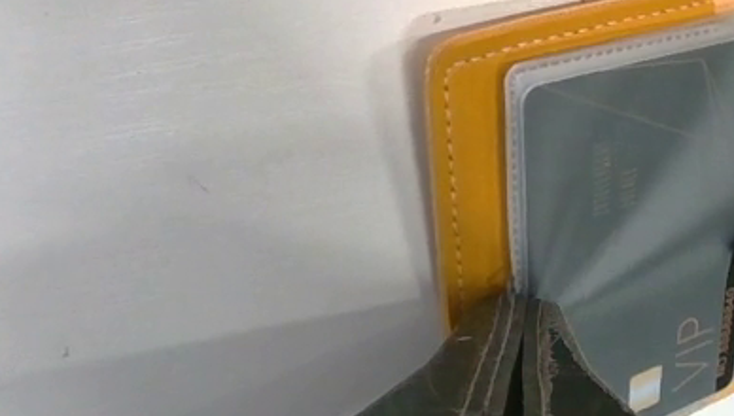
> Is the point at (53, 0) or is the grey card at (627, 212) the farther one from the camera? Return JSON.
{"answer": "grey card at (627, 212)"}
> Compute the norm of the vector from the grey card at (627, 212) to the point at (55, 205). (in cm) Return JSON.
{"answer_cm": 9.2}
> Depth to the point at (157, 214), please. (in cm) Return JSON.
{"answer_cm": 11.9}
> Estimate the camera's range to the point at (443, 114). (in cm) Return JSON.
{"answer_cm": 12.8}
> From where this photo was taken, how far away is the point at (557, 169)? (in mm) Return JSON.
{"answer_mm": 138}
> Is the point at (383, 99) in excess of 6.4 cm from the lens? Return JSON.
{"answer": true}
